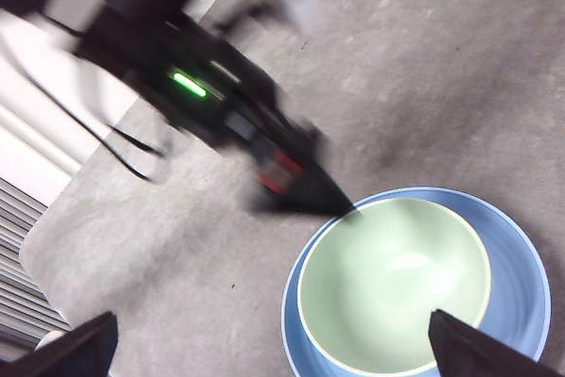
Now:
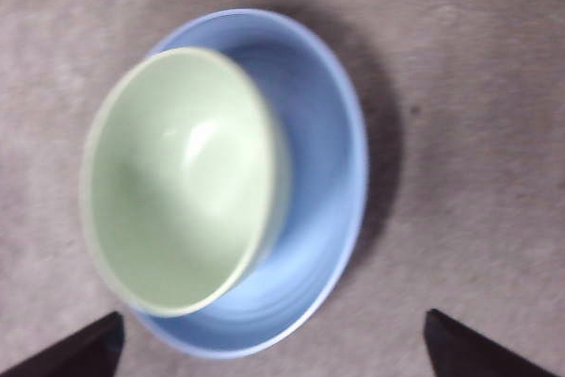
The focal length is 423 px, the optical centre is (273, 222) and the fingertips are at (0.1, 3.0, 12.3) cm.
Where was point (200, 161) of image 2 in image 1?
[393, 279]
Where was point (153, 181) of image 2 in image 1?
[349, 275]
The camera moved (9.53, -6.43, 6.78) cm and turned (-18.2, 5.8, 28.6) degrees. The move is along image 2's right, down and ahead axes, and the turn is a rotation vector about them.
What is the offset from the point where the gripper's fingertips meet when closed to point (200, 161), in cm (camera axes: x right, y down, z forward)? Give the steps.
Same point in image 1: (393, 279)
Lens distortion: small
Without the rotation = (393, 279) rotated by (18.2, -5.8, -28.6) degrees = (331, 94)
Shift in x = 331 - 200 = 131 px
Pixels from centre = 331 - 273 = 58 px
Depth = (focal length * move right - pixels from centre * move ahead) / shift = (423 * 9.53 - 58 * 6.78) / 131 = (4031.19 - 393.24) / 131 = 3637.95 / 131 = 27.8 cm
Right of the camera = (x - centre x) * depth / focal length = (200 - 273) * 27.8 / 423 = -4.8 cm
Down from the camera = (y - centre y) * depth / focal length = (161 - 222) * 27.8 / 423 = -4.0 cm
From the fingertips = (right, down, depth) - fingertips = (-4.8, -4.0, 27.8) - (0.1, 3.0, 12.3) = (-4.9, -7.0, 15.5) cm
If I closed now, would that point be between the fingertips? no
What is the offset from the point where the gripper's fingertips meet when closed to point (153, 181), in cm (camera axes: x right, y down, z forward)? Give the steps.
Same point in image 1: (349, 275)
Lens distortion: small
Without the rotation = (349, 275) rotated by (18.2, -5.8, -28.6) degrees = (291, 112)
Shift in x = 291 - 153 = 138 px
Pixels from centre = 291 - 273 = 18 px
Depth = (focal length * move right - pixels from centre * move ahead) / shift = (423 * 9.53 - 18 * 6.78) / 138 = (4031.19 - 122.04) / 138 = 3909.15 / 138 = 28.3 cm
Right of the camera = (x - centre x) * depth / focal length = (153 - 273) * 28.3 / 423 = -8.0 cm
Down from the camera = (y - centre y) * depth / focal length = (181 - 222) * 28.3 / 423 = -2.7 cm
From the fingertips = (right, down, depth) - fingertips = (-8.0, -2.7, 28.3) - (0.1, 3.0, 12.3) = (-8.1, -5.7, 16.0) cm
If I closed now, would that point be between the fingertips? no
